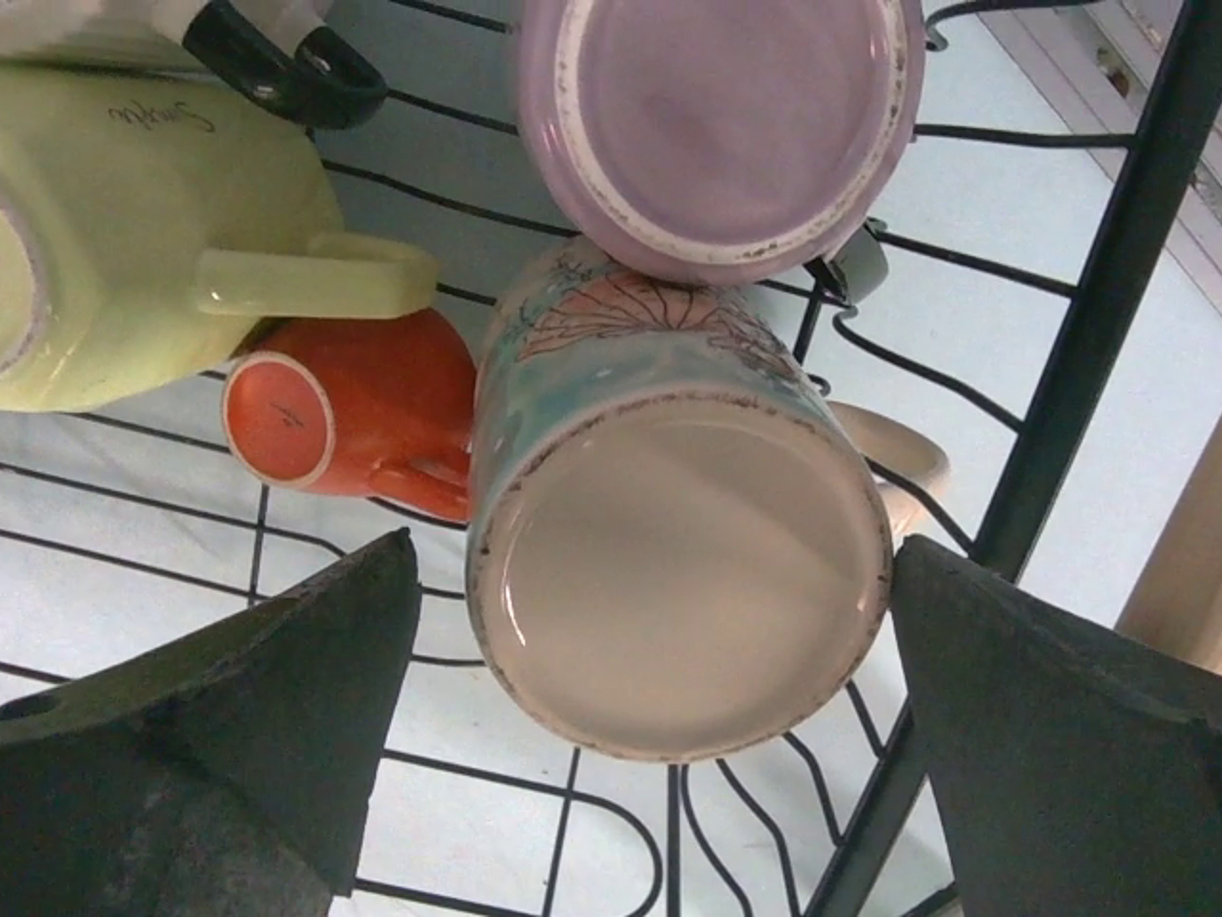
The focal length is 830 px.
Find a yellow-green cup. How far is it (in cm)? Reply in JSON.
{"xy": [96, 211], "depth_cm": 16.9}
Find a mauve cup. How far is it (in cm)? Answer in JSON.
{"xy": [718, 109], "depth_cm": 16.5}
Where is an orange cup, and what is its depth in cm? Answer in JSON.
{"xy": [348, 396], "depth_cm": 22.2}
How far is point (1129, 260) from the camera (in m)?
0.14
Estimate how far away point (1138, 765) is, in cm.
7.3
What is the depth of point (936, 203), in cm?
27.7
